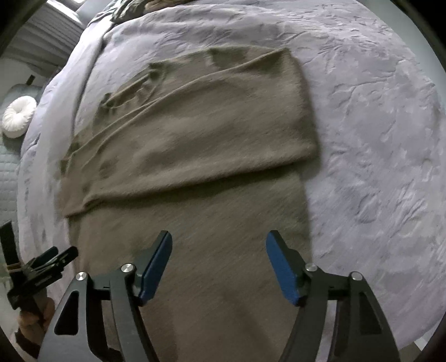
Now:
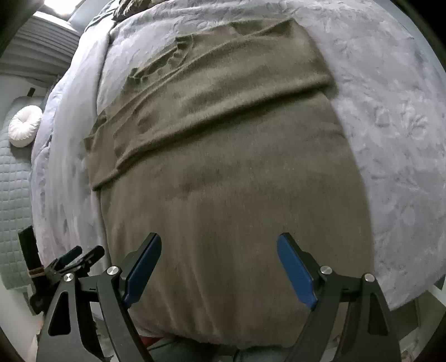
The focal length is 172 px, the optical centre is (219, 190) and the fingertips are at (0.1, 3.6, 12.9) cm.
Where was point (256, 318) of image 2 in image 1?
out of view
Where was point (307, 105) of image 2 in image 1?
[270, 191]
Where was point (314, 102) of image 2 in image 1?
[280, 187]
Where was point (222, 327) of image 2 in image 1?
out of view
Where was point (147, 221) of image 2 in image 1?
[106, 268]
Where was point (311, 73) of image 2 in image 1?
[289, 141]
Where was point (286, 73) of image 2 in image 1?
[257, 137]
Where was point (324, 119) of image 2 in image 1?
[286, 214]
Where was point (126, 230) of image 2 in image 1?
[90, 267]
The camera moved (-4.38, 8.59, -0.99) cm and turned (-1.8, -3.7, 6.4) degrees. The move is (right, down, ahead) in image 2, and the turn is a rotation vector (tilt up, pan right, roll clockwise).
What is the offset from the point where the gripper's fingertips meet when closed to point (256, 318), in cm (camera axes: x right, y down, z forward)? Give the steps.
Match in image 1: out of view, so can't triangulate
Estimated depth ≈ 15.2 cm
Right of the camera ≈ 4.2 cm
Down from the camera ≈ 14.4 cm
Offset = (right, down, depth) − fingertips = (4.2, 14.4, 15.2) − (0.1, 3.6, 12.9) = (4.1, 10.8, 2.3) cm
If I closed now, would that point be between the fingertips? no
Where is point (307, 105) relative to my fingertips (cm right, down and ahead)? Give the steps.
Match in image 1: (270, 191)
Lens distortion: too large to triangulate
Estimated depth ≈ 15.6 cm
Right of the camera ≈ 9.8 cm
Down from the camera ≈ -9.5 cm
Offset = (right, down, depth) − fingertips = (9.8, -9.5, 15.6) − (0.1, 3.6, 12.9) = (9.7, -13.1, 2.7) cm
If I closed now, would that point be between the fingertips? no
